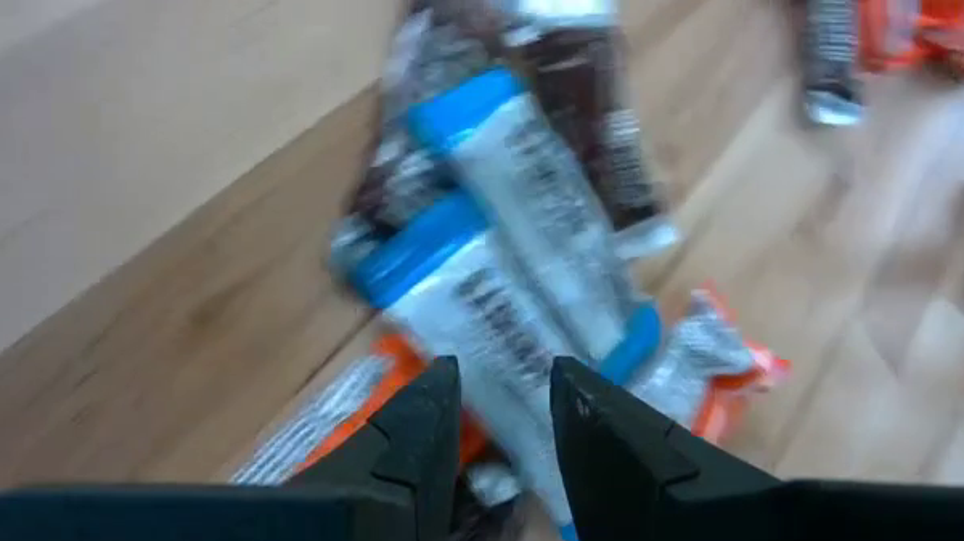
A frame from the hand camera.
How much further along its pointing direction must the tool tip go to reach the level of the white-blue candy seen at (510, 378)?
0.010 metres

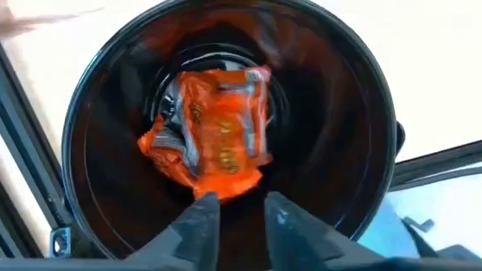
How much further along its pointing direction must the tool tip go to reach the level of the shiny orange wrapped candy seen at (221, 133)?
0.090 metres

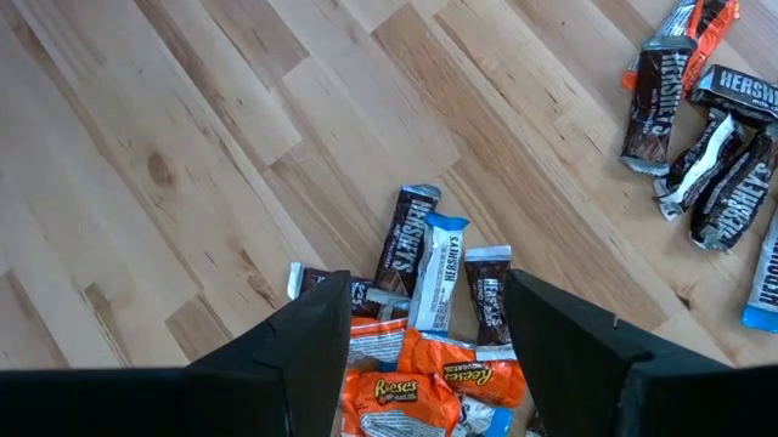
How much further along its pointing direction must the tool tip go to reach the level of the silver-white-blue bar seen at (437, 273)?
0.138 metres

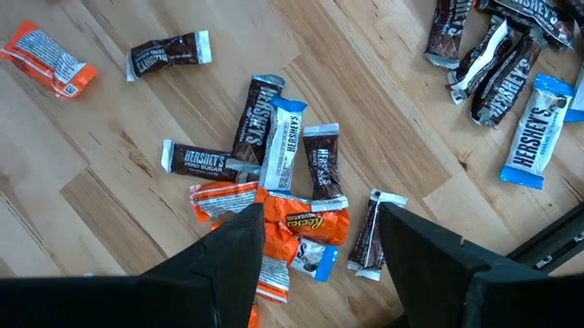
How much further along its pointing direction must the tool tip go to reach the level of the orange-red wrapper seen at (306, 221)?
0.126 metres

